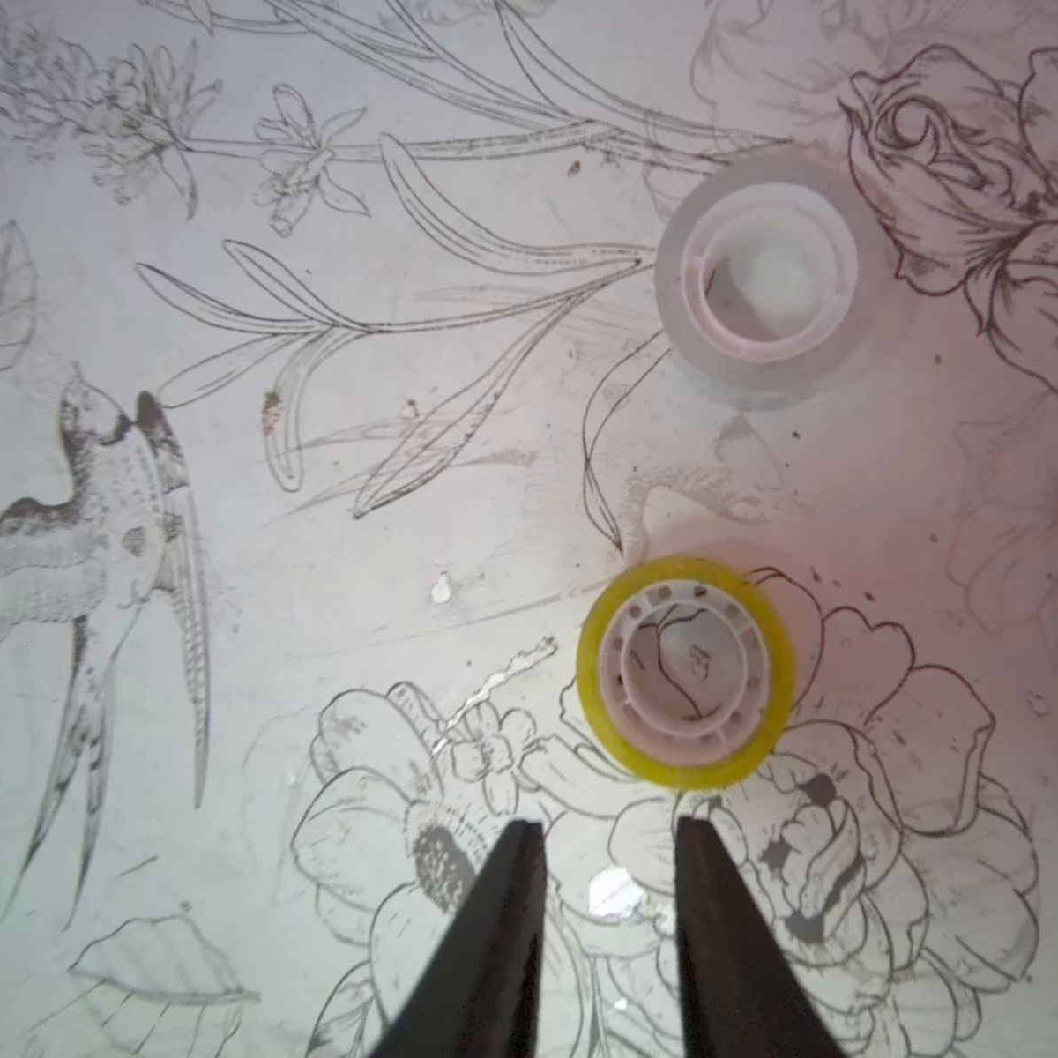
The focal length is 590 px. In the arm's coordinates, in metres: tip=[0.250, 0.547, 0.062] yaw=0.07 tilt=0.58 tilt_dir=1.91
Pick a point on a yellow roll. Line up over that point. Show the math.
Yellow roll: pixel (683, 773)
Where the gripper would land: (644, 769)
Gap right in the picture ~ 0.010 m
Gap up in the picture ~ 0.005 m
Picture right, in the arm's axes = (cos(yaw), sin(yaw)) = (cos(0.07), sin(0.07)) = (0.998, 0.070)
Picture up, in the arm's axes = (-sin(yaw), cos(yaw)) = (-0.070, 0.998)
Move = gap right * picture right + gap up * picture up = 0.010 * (0.998, 0.070) + 0.005 * (-0.070, 0.998) = (0.010, 0.006) m
Goal = tip + move = (0.250, 0.547) + (0.010, 0.006) = (0.260, 0.553) m
Length of the move = sqrt(0.010**2 + 0.006**2) = 0.012 m
Lined up before the move (within 0.02 m)? 0.012 < 0.02, so yes
